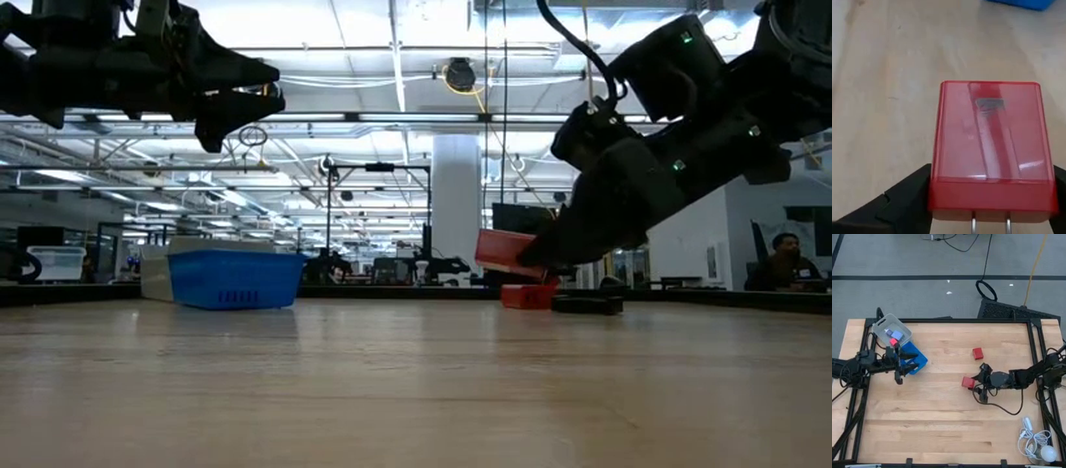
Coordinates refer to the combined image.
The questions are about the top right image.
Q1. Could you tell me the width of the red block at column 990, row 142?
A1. 1.7 inches

